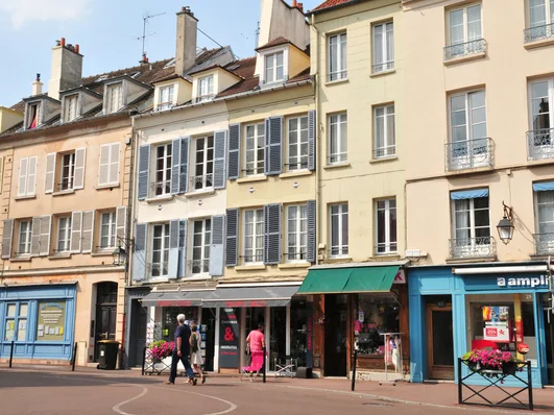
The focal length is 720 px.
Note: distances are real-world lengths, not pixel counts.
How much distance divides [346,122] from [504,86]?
4.56 m

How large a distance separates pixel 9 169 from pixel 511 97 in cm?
1942

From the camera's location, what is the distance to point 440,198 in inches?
724

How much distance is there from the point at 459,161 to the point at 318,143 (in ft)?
13.9

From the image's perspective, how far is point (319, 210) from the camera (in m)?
20.3

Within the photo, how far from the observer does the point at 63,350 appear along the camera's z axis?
2504 centimetres

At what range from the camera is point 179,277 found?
2272 cm

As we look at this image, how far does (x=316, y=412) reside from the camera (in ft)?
36.6

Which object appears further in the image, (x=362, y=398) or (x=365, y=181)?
(x=365, y=181)

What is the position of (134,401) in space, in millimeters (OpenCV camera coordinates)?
(-2401, 3270, 12096)

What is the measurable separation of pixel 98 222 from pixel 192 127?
199 inches

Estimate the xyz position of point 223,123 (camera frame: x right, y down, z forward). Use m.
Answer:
(-1.69, -2.67, 22.87)

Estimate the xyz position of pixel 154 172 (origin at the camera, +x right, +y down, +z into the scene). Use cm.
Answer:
(-414, -119, 2441)

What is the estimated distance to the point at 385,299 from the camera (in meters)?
19.1

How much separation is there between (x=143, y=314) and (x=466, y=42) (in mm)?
13296

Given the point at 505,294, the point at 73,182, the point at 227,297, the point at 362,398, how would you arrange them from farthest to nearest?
the point at 73,182 → the point at 227,297 → the point at 505,294 → the point at 362,398

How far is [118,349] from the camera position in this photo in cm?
2299

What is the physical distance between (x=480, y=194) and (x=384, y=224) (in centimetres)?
281

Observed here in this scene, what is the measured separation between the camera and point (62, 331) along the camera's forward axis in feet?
83.0

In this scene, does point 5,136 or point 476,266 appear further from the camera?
point 5,136

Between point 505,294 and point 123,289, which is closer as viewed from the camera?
point 505,294

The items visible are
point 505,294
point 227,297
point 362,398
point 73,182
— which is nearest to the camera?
point 362,398

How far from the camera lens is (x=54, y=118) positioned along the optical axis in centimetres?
2863
